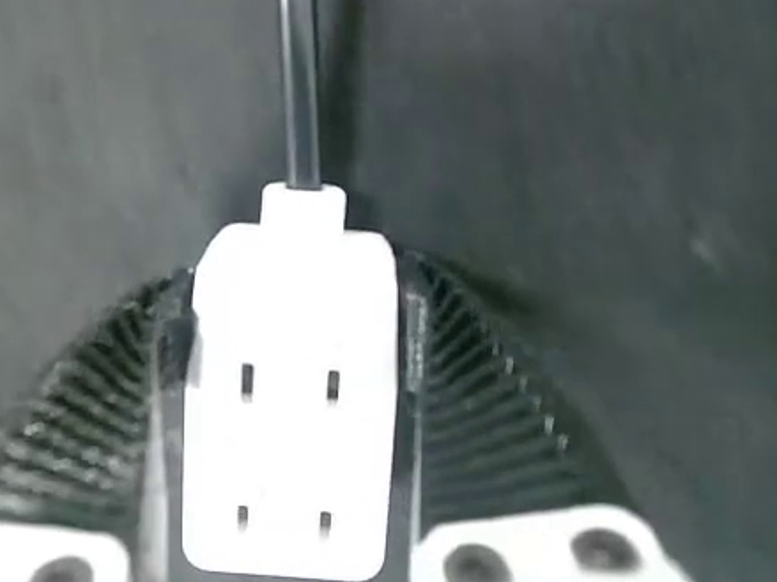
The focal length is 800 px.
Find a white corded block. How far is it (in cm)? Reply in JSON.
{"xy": [294, 359], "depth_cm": 11.4}
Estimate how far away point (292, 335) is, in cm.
11.3
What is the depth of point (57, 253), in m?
0.127
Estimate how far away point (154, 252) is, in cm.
12.4
